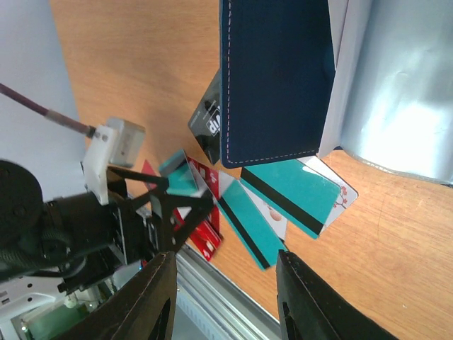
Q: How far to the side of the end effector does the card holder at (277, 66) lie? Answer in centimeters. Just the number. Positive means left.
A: -2.5
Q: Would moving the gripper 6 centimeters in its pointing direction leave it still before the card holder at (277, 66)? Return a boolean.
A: True
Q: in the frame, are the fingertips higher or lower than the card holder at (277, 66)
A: Lower
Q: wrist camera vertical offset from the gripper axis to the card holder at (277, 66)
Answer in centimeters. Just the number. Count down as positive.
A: -5.7
